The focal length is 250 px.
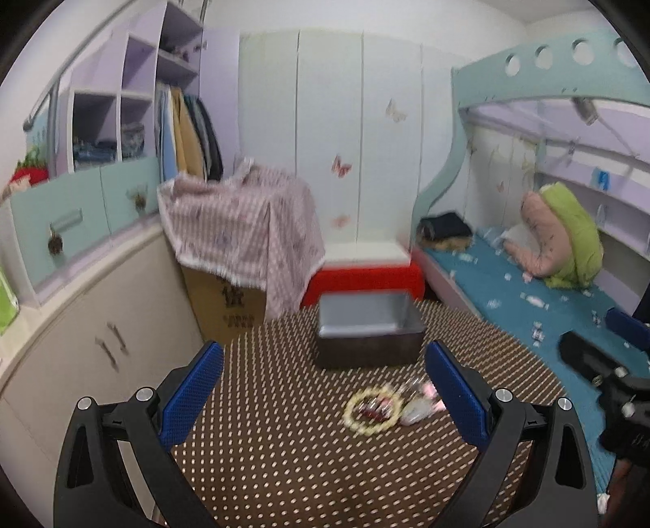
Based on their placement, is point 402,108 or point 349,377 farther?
point 402,108

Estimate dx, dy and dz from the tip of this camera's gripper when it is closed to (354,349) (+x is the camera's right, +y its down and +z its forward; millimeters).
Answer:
(35, 63, 180)

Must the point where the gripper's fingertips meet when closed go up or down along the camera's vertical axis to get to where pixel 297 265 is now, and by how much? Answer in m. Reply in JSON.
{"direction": "up", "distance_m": 0.068}

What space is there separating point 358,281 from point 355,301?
1049 millimetres

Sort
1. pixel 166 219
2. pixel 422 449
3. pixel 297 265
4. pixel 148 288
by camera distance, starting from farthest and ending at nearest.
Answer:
pixel 297 265 > pixel 166 219 > pixel 148 288 > pixel 422 449

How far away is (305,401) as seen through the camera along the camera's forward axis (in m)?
0.28

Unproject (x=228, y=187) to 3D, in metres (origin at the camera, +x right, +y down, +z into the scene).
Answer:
(-0.510, -0.441, 1.183)

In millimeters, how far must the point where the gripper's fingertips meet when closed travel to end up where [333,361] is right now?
207

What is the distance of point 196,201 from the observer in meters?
0.82

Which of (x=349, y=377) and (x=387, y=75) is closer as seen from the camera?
(x=349, y=377)

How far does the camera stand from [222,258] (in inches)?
34.12

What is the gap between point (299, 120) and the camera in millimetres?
1325

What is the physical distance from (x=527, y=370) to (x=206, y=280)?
107.2 centimetres

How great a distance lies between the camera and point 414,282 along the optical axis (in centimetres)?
145.4

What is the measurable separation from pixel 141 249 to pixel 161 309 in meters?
0.24

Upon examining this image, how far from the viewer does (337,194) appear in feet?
5.11

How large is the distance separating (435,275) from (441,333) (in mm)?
1040

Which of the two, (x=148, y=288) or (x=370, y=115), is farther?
(x=370, y=115)

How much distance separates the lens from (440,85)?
1205mm

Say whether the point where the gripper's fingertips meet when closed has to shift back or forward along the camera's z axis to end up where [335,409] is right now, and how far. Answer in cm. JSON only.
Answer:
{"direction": "forward", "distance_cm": 14.1}

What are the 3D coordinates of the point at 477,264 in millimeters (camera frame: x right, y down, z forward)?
(865, -50, 1262)

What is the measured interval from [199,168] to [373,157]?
1031 millimetres

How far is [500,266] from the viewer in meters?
1.23

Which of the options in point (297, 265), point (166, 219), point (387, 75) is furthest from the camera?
point (387, 75)

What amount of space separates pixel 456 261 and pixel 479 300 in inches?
15.37

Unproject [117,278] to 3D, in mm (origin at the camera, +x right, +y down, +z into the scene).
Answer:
(-621, 16, 555)

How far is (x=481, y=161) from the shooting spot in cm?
144.1
